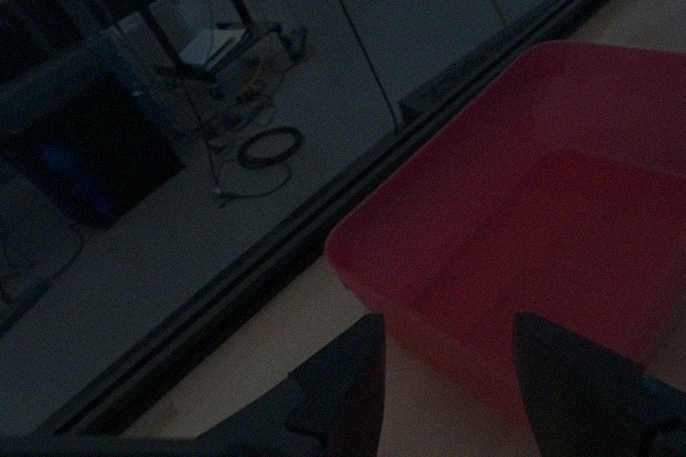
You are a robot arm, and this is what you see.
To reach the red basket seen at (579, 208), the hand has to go right.
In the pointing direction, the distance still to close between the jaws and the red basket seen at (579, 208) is 0.169m.
